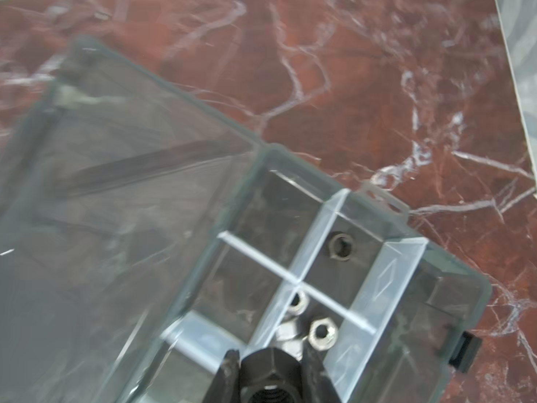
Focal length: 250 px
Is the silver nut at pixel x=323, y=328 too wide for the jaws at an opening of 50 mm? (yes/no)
no
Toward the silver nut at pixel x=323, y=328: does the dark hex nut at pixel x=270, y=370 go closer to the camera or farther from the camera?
farther
